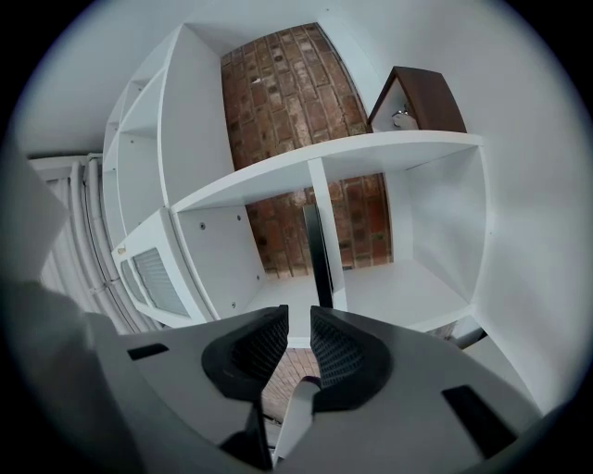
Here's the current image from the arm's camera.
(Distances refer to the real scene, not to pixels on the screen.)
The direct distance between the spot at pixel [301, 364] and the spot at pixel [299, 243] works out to 77 centimetres.
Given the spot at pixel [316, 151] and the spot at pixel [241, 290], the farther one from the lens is the spot at pixel [241, 290].
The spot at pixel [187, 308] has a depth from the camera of 23 centimetres.
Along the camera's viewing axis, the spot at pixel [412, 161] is 20 centimetres out.
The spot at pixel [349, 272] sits 38 centimetres from the camera.
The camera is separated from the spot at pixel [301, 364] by 67 centimetres.
